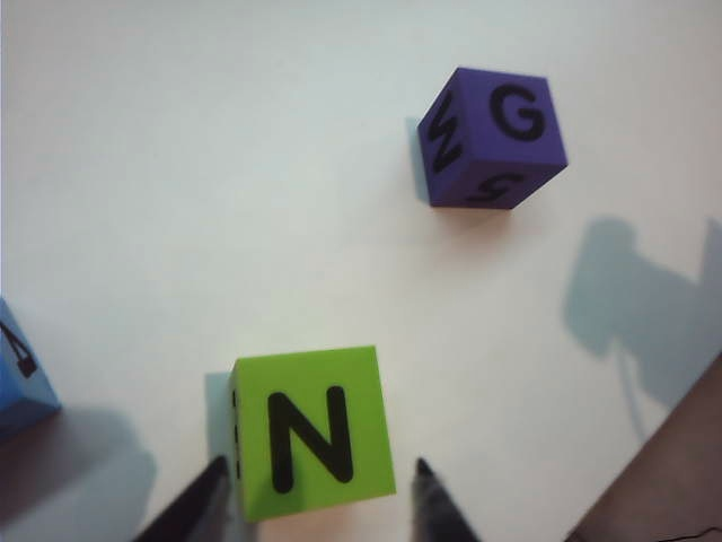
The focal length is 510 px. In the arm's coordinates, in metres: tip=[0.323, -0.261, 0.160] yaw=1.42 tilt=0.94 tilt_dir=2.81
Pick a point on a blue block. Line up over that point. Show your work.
Blue block: pixel (28, 400)
Going straight down, the gripper lands at: (280, 485)
Error right in the image ~ -0.077 m
Error up in the image ~ 0.022 m
Image right, in the arm's axes = (cos(yaw), sin(yaw)) = (cos(1.42), sin(1.42)) = (0.150, 0.989)
Image up, in the arm's axes = (-sin(yaw), cos(yaw)) = (-0.989, 0.150)
Move = error right * image right + error up * image up = -0.077 * (0.150, 0.989) + 0.022 * (-0.989, 0.150) = (-0.033, -0.073) m
Goal = tip + move = (0.323, -0.261) + (-0.033, -0.073) = (0.290, -0.334) m
Length of the move = sqrt((-0.033)**2 + (-0.073)**2) = 0.080 m
Lined up before moving (within 0.02 m)? 0.080 >= 0.02, so no
